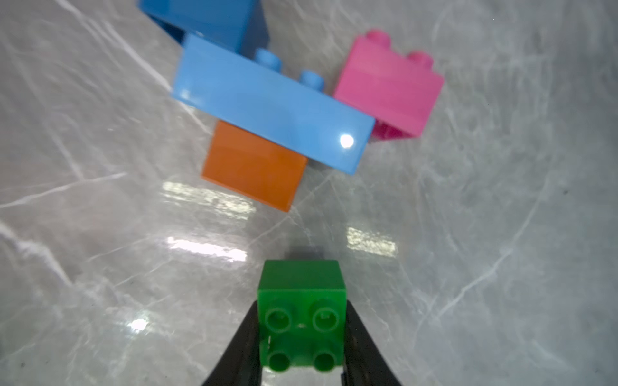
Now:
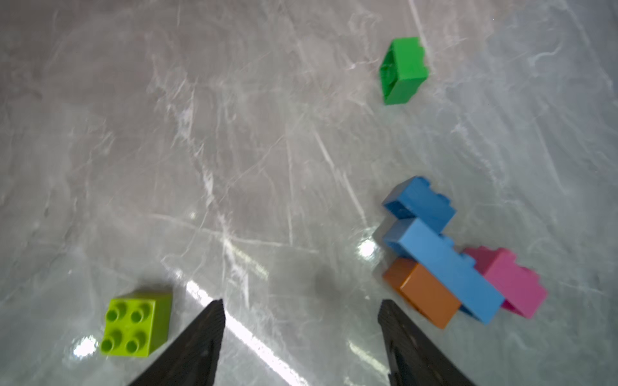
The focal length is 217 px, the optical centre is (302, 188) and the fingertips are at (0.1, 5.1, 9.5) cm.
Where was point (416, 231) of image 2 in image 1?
[191, 57]
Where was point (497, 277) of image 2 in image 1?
[359, 86]
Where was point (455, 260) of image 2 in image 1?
[284, 88]
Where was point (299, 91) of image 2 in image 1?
out of view
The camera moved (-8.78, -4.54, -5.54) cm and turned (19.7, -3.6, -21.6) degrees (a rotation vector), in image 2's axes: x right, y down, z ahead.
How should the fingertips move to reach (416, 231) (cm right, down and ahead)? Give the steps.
In image 1: (191, 57)
Lens distortion: small
Without the rotation = (191, 57) rotated by (-19.7, 3.6, 21.6) degrees = (256, 122)
Shift in x = 256 − 416 = -160 px
Pixels from centre = 256 − 302 = -46 px
Depth = (focal length × move right − pixels from centre × move ahead) / shift = (217 × (-8.78) − (-46) × (-5.54)) / (-160) = (-1905.26 − 254.84) / (-160) = -2160.1 / (-160) = 13.5 cm
Right of the camera ≈ 7.1 cm
Down from the camera ≈ 2.5 cm
From the fingertips = (right, down, depth) − fingertips = (7.1, 2.5, 13.5) − (0.1, 5.1, 9.5) = (7.0, -2.6, 4.0) cm
Between the fingers? no
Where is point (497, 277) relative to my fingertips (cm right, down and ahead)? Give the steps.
In image 1: (359, 86)
Lens distortion: small
Without the rotation = (359, 86) rotated by (-19.7, 3.6, 21.6) degrees = (387, 193)
Shift in x = 387 − 497 = -110 px
Pixels from centre = 387 − 302 = 85 px
Depth = (focal length × move right − pixels from centre × move ahead) / shift = (217 × (-8.78) − 85 × (-5.54)) / (-110) = (-1905.26 − (-470.9)) / (-110) = -1434.36 / (-110) = 13.0 cm
Right of the camera ≈ 11.8 cm
Down from the camera ≈ 5.0 cm
From the fingertips = (right, down, depth) − fingertips = (11.8, 5.0, 13.0) − (0.1, 5.1, 9.5) = (11.7, -0.1, 3.5) cm
Between the fingers? no
